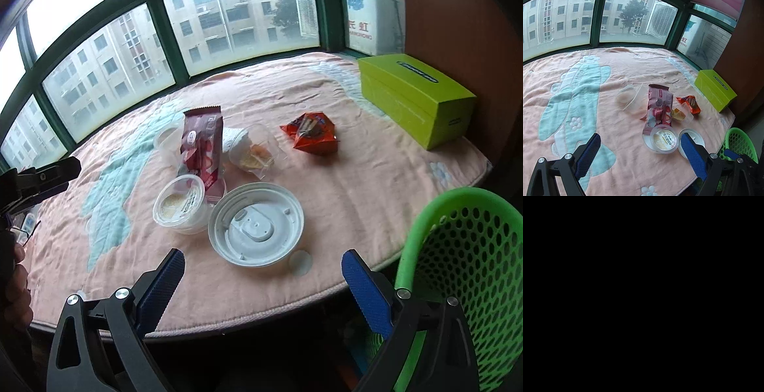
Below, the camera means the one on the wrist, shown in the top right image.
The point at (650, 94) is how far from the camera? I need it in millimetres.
271 millimetres
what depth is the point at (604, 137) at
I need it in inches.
8.8 inches
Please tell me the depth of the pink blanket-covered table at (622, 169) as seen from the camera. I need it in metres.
0.181 metres
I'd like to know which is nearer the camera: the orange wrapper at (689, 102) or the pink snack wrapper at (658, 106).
the pink snack wrapper
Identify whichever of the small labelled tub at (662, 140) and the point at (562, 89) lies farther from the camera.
the point at (562, 89)
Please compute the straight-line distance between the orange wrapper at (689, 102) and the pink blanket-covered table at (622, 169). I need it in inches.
11.6 inches
